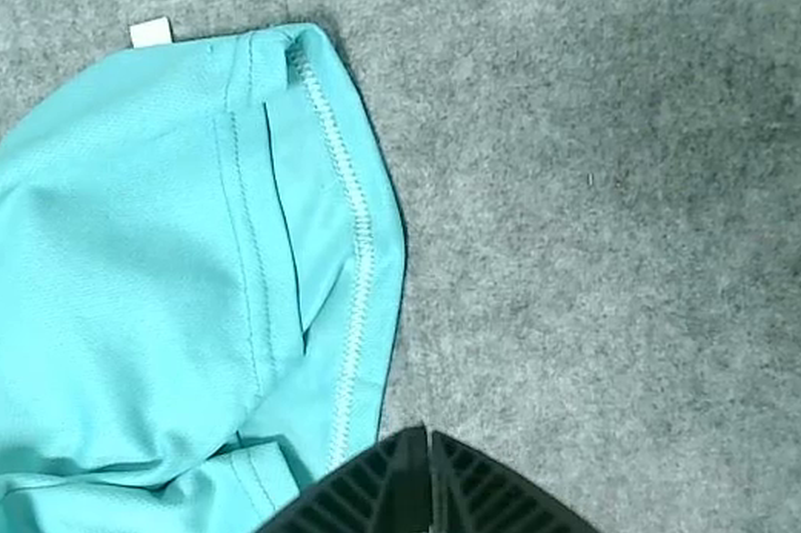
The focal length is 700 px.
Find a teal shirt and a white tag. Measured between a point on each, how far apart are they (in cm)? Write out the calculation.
Teal shirt: at (192, 235), depth ≈ 20.5 cm
White tag: at (156, 31), depth ≈ 19.8 cm
Gap in the image plane ≈ 5.7 cm
Depth gap = 20.5 − 19.8 = 0.7 cm
Straight-line distance = √(gap in the image plane² + depth gap²) = √(5.7² + 0.7²) = 5.7 cm
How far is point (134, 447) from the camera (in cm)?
20.5
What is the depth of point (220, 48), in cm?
19.2
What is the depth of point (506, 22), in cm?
19.5
